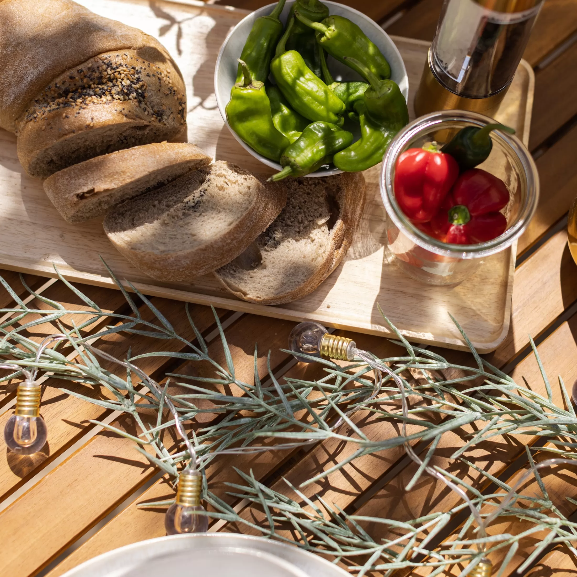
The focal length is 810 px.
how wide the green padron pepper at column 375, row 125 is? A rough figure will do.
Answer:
About 28 mm
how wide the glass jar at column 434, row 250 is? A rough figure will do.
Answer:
About 90 mm
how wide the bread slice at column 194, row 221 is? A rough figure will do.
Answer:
About 61 mm
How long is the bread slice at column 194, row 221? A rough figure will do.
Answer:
About 111 mm
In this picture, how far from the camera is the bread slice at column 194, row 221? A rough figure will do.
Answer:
About 509 mm
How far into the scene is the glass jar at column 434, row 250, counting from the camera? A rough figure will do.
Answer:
About 454 mm
